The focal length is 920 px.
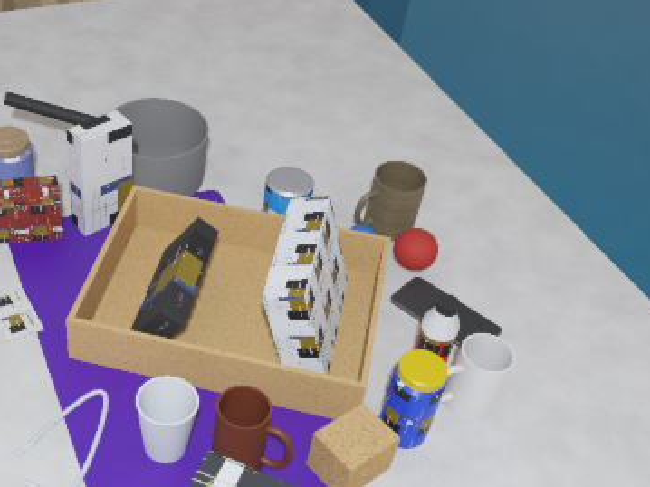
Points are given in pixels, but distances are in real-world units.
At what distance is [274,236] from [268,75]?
0.524 m

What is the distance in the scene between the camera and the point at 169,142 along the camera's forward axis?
63.06 inches

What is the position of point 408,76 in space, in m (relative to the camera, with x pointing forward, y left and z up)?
(1.889, -0.161, 0.329)

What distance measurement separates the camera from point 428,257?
142.4cm

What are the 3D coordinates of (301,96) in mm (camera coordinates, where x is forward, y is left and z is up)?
(1786, 47, 279)

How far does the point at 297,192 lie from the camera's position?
1.386m

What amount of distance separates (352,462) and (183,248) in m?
0.392

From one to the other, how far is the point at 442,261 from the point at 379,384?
29.0 centimetres

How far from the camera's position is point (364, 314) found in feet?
4.486

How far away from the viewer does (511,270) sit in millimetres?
1493

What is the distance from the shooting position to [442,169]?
1671 mm

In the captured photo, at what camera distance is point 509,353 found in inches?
48.17

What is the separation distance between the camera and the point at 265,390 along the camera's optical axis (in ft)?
3.937

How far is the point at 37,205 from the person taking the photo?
1.339m

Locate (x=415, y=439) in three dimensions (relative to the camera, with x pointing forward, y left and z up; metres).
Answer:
(1.180, -0.114, -0.249)
